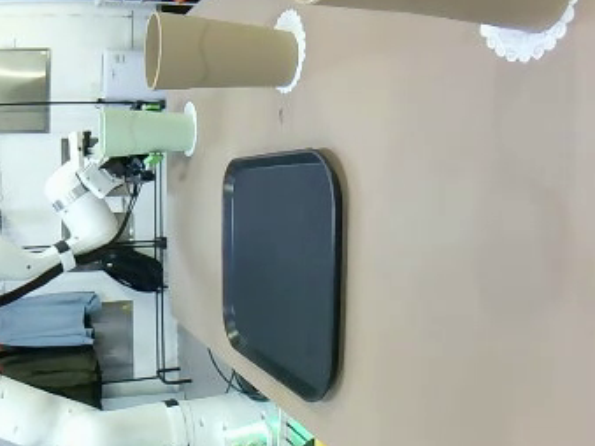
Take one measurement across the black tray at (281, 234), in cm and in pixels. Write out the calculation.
Real size ≈ 26.6 cm
Edges: (282, 153), (282, 381)
Size in the image = 381 − 153 = 228 px
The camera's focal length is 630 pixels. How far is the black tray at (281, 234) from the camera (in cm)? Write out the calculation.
Depth = focal length × real size ÷ size in the image = 630 × 26.6 ÷ 228 = 73.5 cm
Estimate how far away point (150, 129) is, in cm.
105.1
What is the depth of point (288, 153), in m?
0.666
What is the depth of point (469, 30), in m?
0.391
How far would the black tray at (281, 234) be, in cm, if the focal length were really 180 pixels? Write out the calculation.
Depth = focal length × real size ÷ size in the image = 180 × 26.6 ÷ 228 = 21.0 cm
